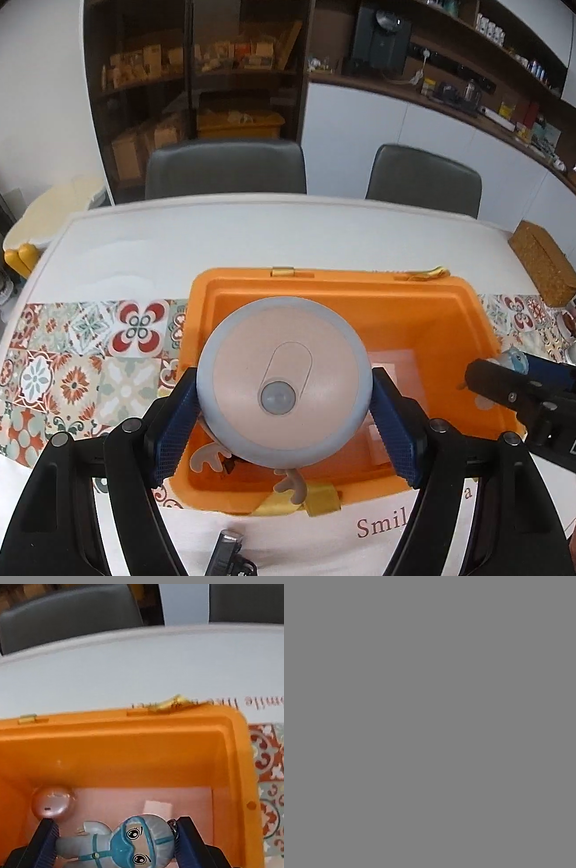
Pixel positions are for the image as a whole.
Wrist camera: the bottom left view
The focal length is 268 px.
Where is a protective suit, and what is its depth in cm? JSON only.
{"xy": [116, 847], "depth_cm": 10.5}
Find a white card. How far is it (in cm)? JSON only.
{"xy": [155, 806], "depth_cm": 30.5}
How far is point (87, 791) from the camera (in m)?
0.362
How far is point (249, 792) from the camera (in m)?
0.179
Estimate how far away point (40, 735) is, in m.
0.274
